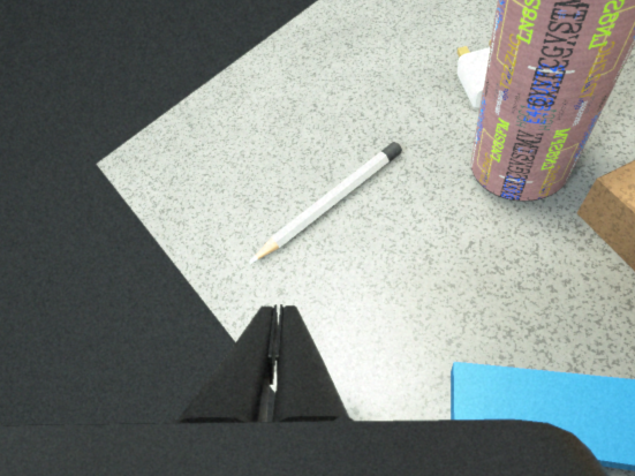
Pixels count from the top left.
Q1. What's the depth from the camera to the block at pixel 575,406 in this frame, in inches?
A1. 6.9 inches.

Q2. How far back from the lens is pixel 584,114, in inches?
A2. 7.4 inches.

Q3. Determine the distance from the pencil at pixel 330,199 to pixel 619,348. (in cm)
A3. 16.1 centimetres.

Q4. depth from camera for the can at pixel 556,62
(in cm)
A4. 16.6 centimetres.

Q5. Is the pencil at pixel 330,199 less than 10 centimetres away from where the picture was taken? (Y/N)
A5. N.

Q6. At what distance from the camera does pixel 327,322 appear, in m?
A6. 0.234 metres.

